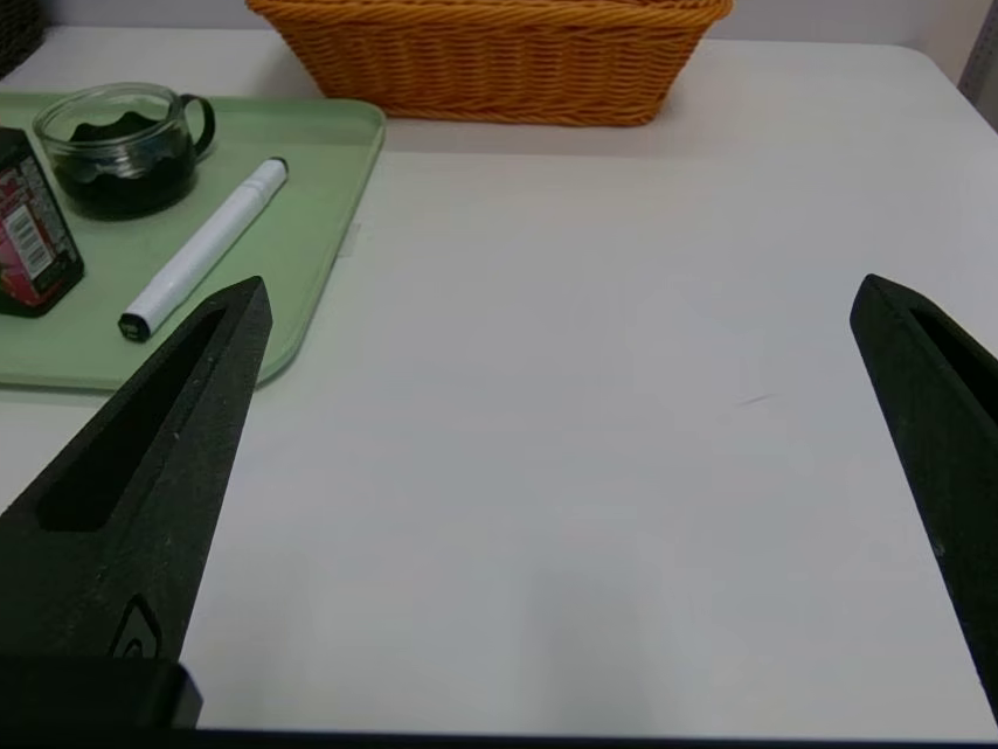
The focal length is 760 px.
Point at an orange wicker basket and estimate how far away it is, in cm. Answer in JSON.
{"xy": [458, 20], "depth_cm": 42.9}
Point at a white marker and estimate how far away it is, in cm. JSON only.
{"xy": [199, 254], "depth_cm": 37.1}
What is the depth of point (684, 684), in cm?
22.8
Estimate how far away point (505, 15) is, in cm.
42.5
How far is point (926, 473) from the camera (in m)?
0.096
